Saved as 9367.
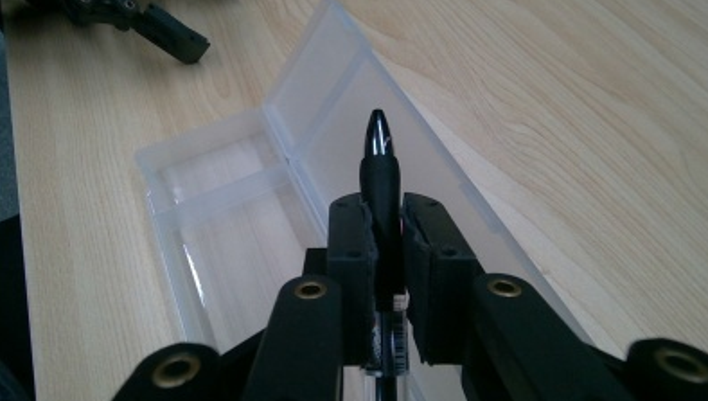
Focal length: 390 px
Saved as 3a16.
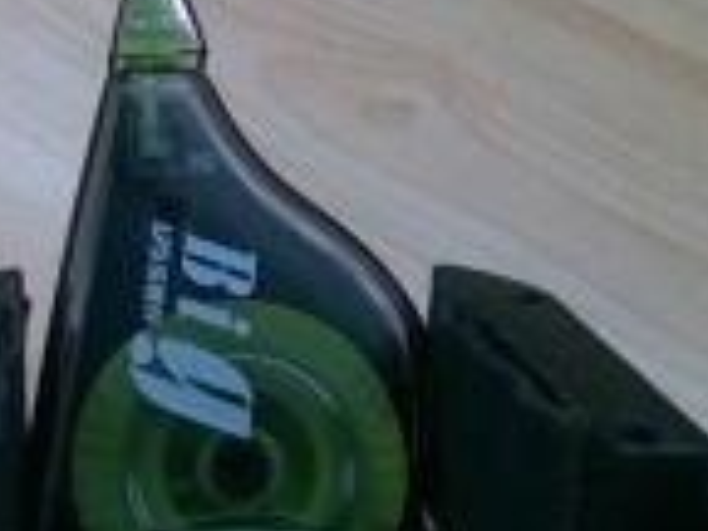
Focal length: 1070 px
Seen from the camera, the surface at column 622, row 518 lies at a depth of 7.5 centimetres.
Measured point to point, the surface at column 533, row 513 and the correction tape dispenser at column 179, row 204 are 3.7 centimetres apart.
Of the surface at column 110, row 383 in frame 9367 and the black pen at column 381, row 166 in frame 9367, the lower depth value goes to the black pen at column 381, row 166 in frame 9367.
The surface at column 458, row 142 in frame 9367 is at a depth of 23.1 centimetres.
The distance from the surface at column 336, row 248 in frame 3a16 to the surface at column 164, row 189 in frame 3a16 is 1.6 centimetres.
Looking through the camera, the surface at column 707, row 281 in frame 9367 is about 19.3 centimetres away.
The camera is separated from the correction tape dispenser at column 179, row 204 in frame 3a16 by 9.1 centimetres.
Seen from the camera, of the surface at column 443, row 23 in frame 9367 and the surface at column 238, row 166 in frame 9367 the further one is the surface at column 443, row 23 in frame 9367.
